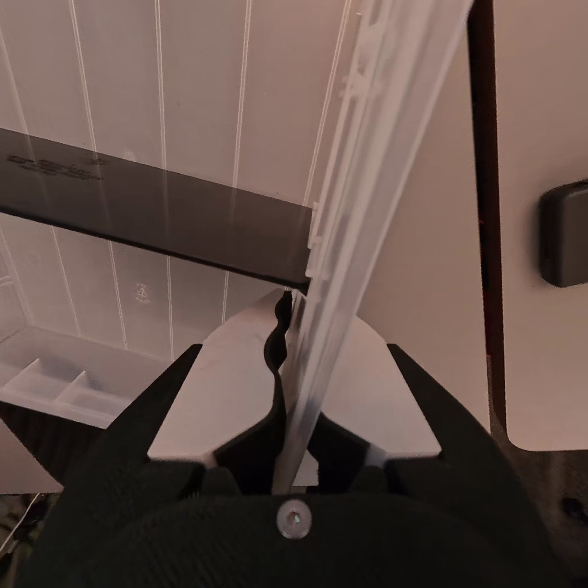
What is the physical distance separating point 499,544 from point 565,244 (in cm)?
18.9

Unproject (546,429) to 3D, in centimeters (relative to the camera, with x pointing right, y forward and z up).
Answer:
(21.3, 23.9, -11.5)

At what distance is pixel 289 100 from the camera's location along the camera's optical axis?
0.504 ft

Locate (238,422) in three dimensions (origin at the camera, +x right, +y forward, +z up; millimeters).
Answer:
(-13, 69, -31)

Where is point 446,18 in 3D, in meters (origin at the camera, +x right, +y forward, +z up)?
(0.019, 0.039, 0.034)

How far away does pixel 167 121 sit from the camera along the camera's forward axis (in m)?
0.147

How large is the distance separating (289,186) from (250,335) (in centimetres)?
9.4

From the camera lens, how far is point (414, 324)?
20.0 cm

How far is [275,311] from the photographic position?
113 millimetres

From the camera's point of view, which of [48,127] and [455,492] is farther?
[48,127]

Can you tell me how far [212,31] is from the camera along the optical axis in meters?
0.147

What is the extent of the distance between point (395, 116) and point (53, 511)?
0.089 meters

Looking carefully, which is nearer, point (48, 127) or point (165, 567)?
point (165, 567)

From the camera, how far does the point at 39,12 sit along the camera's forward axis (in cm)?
13.4

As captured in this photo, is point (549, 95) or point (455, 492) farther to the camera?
point (549, 95)

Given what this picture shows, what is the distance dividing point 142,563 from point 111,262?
6.59 inches

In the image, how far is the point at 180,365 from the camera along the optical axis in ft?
0.287

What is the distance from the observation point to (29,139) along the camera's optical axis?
17.3 cm

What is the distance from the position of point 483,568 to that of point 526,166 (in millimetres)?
203

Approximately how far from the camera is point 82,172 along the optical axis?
141mm

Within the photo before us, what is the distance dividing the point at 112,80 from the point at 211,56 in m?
0.047
